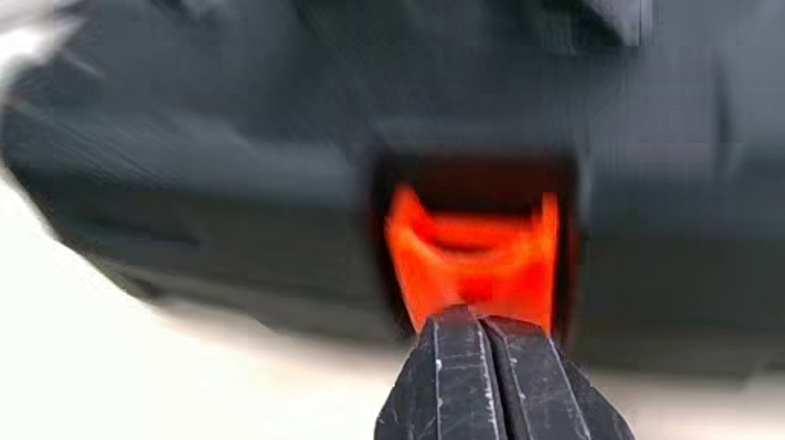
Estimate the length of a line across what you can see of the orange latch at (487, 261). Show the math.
Actual span ≈ 2.9 cm
Edge pixels: (390, 257), (556, 265)
Apparent span = √((556 - 390)² + (265 - 257)²) = 166 px
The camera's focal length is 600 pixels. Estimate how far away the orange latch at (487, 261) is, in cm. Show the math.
Depth = focal length × actual span / apparent span = 600 × 2.9 / 166 = 10.5 cm
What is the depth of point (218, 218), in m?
0.114
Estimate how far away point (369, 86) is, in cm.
11.2
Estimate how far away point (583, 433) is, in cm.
6.5
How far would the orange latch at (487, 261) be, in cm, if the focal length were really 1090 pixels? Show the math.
Depth = focal length × actual span / apparent span = 1090 × 2.9 / 166 = 19.0 cm
